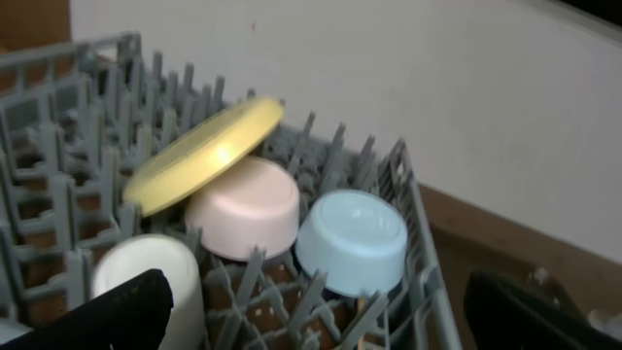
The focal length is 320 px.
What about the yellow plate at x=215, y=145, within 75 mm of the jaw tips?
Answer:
no
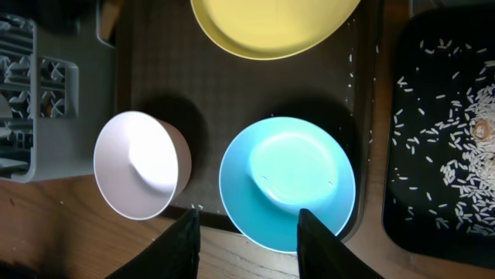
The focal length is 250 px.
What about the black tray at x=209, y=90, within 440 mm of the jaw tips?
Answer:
yes
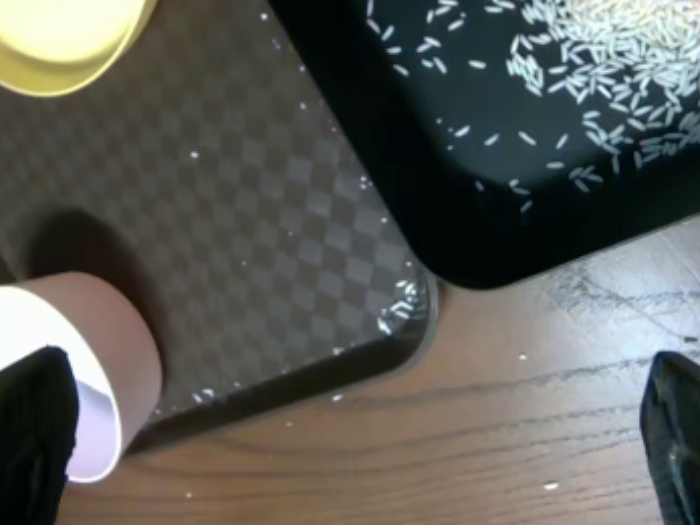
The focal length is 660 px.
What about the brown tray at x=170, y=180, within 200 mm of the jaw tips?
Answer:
no
